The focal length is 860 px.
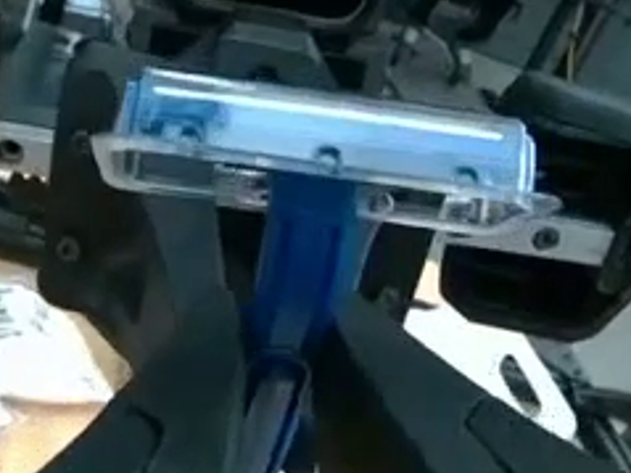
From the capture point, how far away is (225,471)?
0.064m

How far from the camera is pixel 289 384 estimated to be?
99mm

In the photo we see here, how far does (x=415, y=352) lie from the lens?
0.291ft

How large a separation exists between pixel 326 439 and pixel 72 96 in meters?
0.092

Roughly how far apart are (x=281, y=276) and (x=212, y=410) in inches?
0.89

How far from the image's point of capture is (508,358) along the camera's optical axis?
1.928ft

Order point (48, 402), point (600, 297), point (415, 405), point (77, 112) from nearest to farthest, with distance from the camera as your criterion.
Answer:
point (415, 405), point (77, 112), point (600, 297), point (48, 402)

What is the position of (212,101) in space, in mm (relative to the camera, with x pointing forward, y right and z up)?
(83, -10, 13)

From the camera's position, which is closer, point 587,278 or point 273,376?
point 273,376

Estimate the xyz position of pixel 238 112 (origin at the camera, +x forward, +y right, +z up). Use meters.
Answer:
(0.083, -0.008, 0.012)

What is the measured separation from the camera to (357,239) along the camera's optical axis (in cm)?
9.3

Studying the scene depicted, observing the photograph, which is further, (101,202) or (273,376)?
(101,202)

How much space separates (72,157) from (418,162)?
9.6cm

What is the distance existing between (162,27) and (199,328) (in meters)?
0.117

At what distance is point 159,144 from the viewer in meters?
0.081

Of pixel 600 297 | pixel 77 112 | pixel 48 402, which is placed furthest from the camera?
pixel 48 402

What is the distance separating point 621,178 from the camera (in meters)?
0.195

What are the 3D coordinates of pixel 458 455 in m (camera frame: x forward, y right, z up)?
(0.068, 0.010, -0.016)

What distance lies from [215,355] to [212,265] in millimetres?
58

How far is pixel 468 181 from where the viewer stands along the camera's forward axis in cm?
8.5

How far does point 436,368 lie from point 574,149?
117 millimetres

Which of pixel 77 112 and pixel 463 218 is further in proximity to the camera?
pixel 77 112

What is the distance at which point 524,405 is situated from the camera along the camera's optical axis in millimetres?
547
